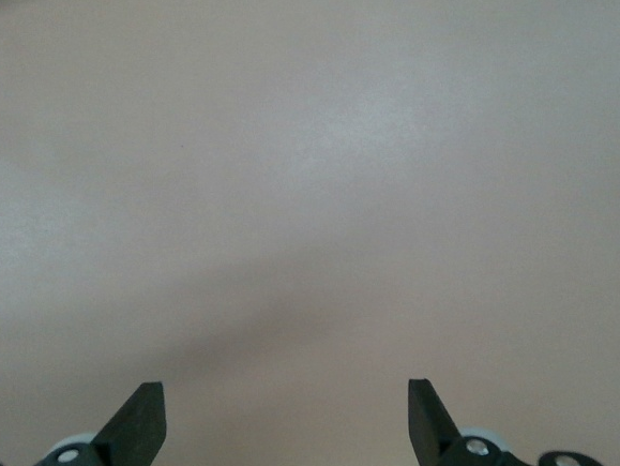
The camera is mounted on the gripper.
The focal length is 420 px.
Along the camera's viewing axis, point (261,460) is 68.0 centimetres out.
Point (82,362) sits 65.7 centimetres from the camera.
Relative to the camera, point (71,168) sits at a depth of 61.9 centimetres.
